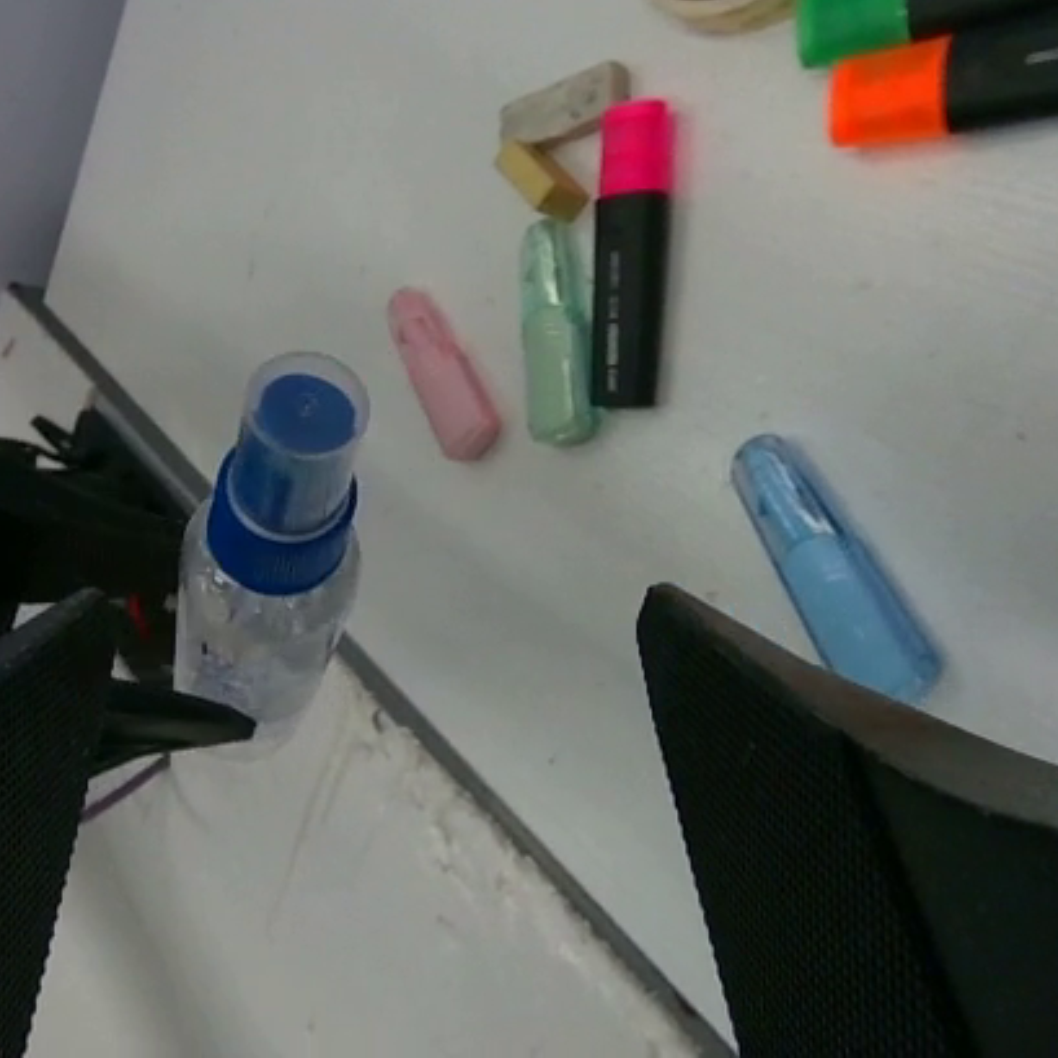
Query: If a reach ended at the tape roll instead of the blue-capped glue bottle at (272,565), which way must the arm go to fix it, right or left?
1) left
2) right
Result: 1
Query: Suppose a calibration error shifted a marker from the blue-capped glue bottle at (272,565) to the tape roll. In which direction is the shift, right or left?
1) left
2) right
Result: 2
Query: If the picture were flipped upside down, would the blue-capped glue bottle at (272,565) be above the tape roll?
1) no
2) yes
Result: 2
Query: If this photo were rotated 180 degrees, which would then sit nearer the top edge, the orange cap at (888,99) or the blue-capped glue bottle at (272,565)?
1) the orange cap
2) the blue-capped glue bottle
Result: 2
